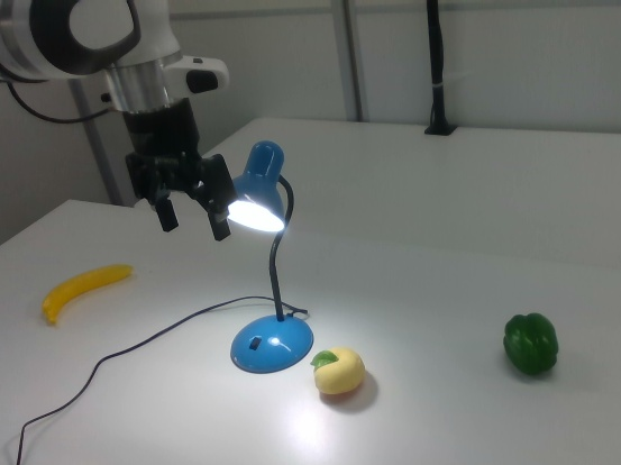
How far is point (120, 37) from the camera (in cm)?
65.4
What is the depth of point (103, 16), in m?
0.637
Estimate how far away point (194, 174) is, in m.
0.783
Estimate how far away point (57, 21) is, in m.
0.608
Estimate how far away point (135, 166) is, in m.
0.829
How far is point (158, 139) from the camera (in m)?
0.752
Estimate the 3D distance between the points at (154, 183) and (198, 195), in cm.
7.0
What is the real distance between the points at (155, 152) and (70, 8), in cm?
18.4
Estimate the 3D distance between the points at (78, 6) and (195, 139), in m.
0.200
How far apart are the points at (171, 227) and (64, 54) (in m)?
0.288
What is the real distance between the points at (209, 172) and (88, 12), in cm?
20.3
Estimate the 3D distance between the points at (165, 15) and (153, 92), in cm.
8.2
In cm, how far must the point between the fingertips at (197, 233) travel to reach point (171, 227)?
4.4
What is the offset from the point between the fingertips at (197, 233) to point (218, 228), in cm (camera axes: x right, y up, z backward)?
3.5, 0.3, 3.9
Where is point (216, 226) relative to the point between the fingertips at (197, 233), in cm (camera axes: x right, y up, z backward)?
3.3, 0.6, 4.2
